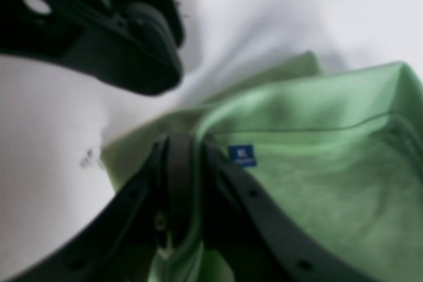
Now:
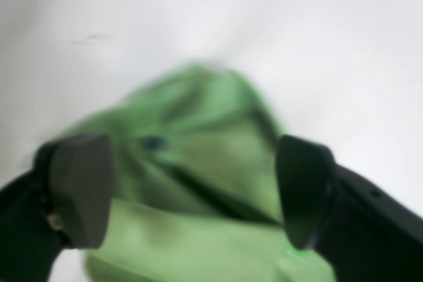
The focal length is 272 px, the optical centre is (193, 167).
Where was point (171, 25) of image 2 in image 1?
[283, 3]
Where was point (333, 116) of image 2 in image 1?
out of view
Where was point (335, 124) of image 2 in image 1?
out of view
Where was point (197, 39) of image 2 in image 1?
[316, 26]
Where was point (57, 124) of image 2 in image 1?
[125, 118]
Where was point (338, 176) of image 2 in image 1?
on the gripper
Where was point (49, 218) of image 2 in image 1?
on the gripper
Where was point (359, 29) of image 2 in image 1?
out of view
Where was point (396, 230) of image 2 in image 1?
on the gripper
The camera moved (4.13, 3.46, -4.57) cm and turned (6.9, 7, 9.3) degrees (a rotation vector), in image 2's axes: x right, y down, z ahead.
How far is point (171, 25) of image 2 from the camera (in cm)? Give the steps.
Same point in image 1: (283, 3)
Lens distortion: small
Without the rotation = (283, 3) rotated by (-6.9, -7, -9.3) degrees = (221, 40)
Disparity in x = 221 − 171 = 50 px
Pixels from centre = 221 − 193 = 28 px
Depth = (focal length × move right − pixels from centre × move ahead) / disparity = (272 × 4.13 − 28 × (-4.57)) / 50 = (1123.36 − (-127.96)) / 50 = 1251.32 / 50 = 25.0 cm
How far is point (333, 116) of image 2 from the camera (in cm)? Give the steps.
Same point in image 1: out of view, so can't triangulate
Depth ≈ 24.9 cm
